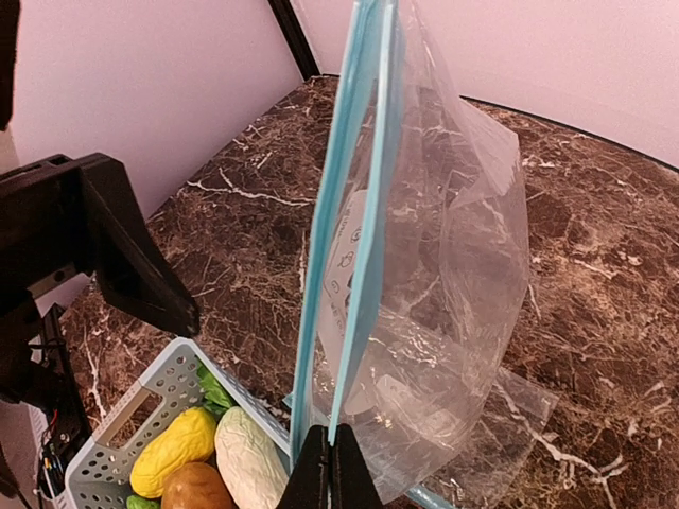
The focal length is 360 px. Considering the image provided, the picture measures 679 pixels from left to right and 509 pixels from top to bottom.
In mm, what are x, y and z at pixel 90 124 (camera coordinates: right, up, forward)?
(-401, 220, 493)

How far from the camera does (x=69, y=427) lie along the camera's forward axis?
36.1cm

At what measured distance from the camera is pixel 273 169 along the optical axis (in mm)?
543

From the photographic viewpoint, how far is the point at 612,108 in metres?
0.345

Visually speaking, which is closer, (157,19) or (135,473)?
(135,473)

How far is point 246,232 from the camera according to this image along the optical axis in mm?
474

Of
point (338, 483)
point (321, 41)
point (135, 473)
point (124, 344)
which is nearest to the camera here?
point (338, 483)

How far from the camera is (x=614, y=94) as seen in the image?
1.085ft

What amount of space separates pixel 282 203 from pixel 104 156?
14.06 inches

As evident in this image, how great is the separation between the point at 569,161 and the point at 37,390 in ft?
2.472

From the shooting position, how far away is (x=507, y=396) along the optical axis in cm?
25.7

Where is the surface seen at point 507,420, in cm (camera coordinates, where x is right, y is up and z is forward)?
(14.2, -13.1, 24.6)

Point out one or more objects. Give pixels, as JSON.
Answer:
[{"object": "clear zip-top bag", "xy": [456, 265]}]

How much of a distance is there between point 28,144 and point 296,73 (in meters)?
0.566

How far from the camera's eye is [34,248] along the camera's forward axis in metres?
0.117

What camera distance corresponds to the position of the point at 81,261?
0.477 feet

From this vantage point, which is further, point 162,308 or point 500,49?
point 500,49

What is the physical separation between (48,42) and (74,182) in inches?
20.45
